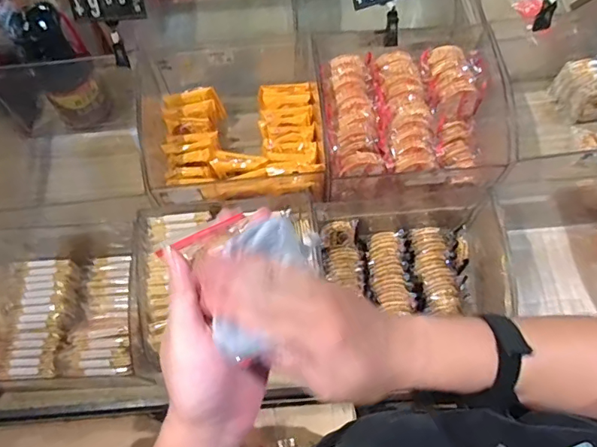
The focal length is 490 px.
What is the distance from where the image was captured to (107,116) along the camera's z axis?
1022mm

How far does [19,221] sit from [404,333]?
806 mm

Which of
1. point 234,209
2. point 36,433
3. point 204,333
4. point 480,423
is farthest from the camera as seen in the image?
point 36,433

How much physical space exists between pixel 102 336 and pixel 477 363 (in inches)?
25.82

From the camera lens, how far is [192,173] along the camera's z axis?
890 mm

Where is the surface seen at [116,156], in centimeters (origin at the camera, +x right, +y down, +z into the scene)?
(-35.5, -12.8, 95.3)

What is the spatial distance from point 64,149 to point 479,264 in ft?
2.76

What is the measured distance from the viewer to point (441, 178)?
32.81 inches

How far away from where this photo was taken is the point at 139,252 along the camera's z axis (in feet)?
2.69

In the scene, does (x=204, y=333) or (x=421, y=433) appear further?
(x=421, y=433)

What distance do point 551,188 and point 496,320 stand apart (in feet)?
2.15

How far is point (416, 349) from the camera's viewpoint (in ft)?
1.21

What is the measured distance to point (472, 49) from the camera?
2.955 ft

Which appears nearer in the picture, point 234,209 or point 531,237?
point 234,209

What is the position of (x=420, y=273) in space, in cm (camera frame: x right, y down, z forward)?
(22.7, 9.5, 90.6)

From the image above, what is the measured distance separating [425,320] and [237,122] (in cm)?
75.9

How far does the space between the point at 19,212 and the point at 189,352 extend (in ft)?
2.43

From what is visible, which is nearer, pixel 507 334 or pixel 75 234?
pixel 507 334

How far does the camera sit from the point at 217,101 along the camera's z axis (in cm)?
95.9

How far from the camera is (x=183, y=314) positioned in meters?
0.32

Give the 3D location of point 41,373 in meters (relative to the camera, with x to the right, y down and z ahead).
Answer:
(-0.458, 0.268, 0.846)

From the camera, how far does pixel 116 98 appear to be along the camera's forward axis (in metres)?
1.05

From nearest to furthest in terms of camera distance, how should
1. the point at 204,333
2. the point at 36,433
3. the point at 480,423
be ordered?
the point at 204,333
the point at 480,423
the point at 36,433
